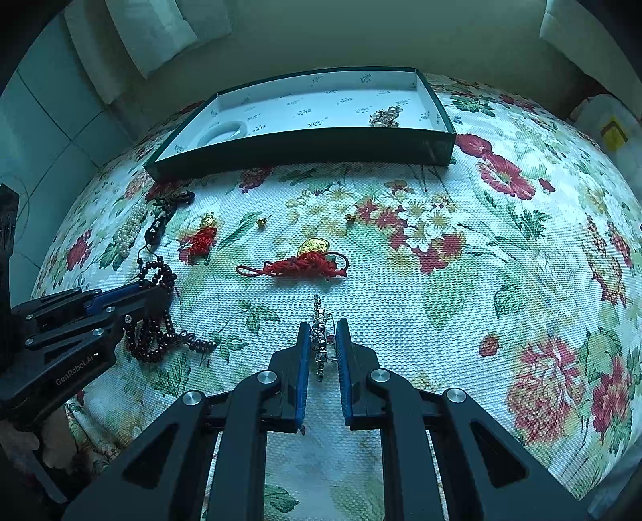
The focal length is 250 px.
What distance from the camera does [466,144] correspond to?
19.7 centimetres

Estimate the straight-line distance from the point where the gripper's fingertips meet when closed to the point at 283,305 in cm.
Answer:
3.3

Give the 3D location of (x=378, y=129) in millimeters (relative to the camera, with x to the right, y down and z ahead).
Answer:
(42, -106, 164)

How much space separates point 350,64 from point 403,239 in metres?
0.55

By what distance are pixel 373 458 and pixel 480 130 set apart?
1.049 feet

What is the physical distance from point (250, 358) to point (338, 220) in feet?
0.35

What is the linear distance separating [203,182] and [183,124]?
0.15 meters

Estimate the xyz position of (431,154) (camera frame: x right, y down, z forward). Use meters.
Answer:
(0.089, -0.094, 0.175)

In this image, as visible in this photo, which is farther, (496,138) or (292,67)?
(292,67)

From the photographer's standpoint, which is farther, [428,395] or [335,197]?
[335,197]

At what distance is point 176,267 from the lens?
175 mm

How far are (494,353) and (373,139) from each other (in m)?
0.17

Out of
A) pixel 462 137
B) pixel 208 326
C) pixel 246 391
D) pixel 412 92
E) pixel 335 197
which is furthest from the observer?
pixel 412 92

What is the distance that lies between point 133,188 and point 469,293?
424mm

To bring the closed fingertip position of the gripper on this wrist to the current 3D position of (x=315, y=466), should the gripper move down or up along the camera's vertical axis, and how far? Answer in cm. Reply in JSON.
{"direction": "down", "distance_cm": 6.5}

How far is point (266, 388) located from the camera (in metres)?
0.07

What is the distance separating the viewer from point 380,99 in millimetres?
262

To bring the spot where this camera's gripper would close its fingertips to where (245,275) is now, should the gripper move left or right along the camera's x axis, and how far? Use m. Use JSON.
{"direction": "left", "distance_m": 0.050}

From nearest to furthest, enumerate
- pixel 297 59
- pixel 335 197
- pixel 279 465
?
1. pixel 279 465
2. pixel 335 197
3. pixel 297 59

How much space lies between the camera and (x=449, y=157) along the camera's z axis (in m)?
0.17

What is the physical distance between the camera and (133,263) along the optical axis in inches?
7.49

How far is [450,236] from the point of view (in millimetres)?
149

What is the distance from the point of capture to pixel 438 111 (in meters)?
0.19

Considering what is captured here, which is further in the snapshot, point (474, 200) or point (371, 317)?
point (474, 200)

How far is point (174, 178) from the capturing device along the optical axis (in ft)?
0.79

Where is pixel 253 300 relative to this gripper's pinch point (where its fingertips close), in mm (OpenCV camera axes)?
(-45, -16, 20)

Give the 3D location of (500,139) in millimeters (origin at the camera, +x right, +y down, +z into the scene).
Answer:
(202, -148, 198)
